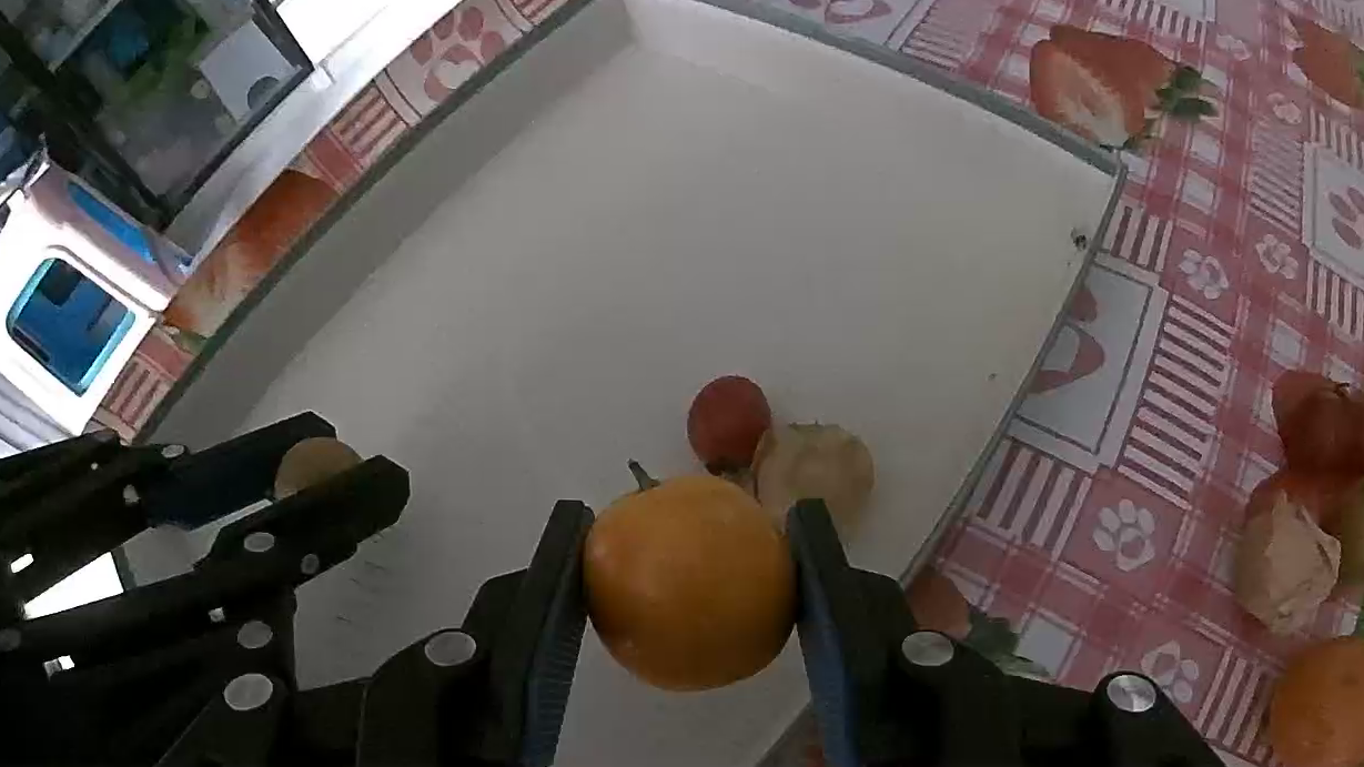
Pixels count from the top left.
estimated depth of the glossy round orange located at (685, 563) (centimetres) ... 9.3
the red fruit located at (728, 417) depth value (centimetres) ... 16.2
required jaw opening for the glossy round orange located at (685, 563) (centimetres) ... 3.1
